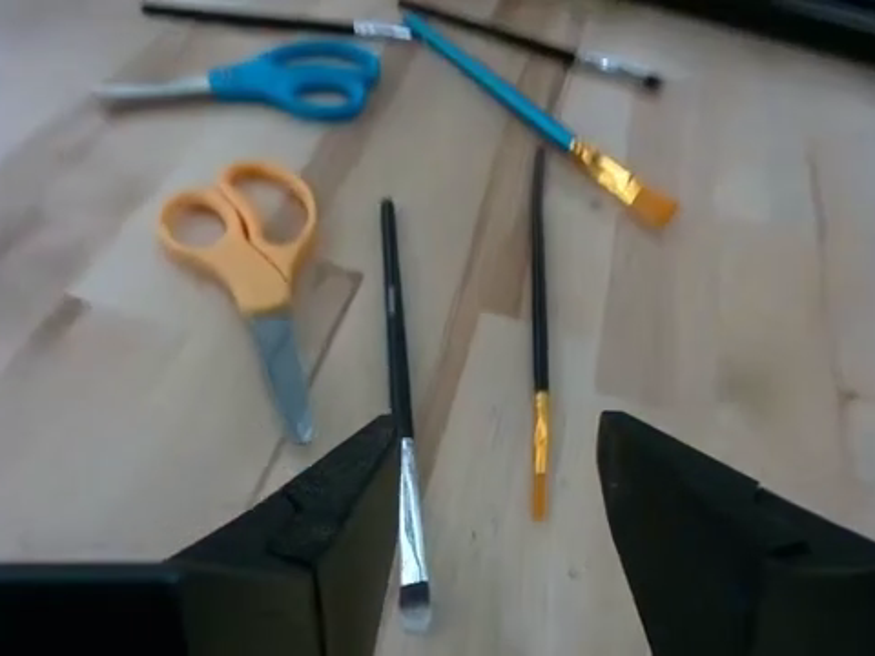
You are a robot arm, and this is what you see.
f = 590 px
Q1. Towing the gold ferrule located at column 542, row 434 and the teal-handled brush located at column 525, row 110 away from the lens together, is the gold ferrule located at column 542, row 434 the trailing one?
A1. yes

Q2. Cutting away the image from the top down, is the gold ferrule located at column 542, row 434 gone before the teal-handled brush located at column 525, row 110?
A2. no

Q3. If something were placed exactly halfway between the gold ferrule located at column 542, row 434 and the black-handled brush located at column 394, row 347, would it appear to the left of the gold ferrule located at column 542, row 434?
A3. yes

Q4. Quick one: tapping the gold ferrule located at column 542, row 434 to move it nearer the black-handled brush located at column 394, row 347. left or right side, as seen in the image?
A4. right

